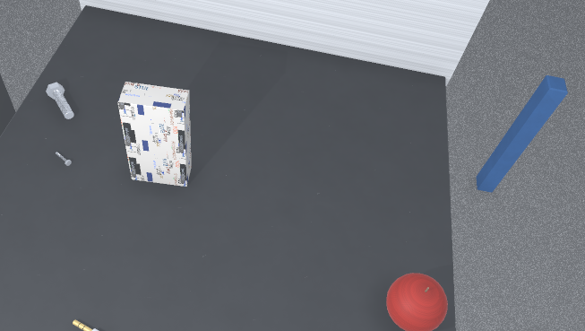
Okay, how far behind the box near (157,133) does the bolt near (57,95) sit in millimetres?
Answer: approx. 152 millimetres
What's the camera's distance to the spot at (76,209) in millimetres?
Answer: approx. 786 millimetres
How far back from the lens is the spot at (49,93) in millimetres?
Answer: approx. 898 millimetres
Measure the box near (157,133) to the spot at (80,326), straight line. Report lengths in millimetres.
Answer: approx. 275 millimetres
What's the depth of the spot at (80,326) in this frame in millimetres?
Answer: approx. 673 millimetres
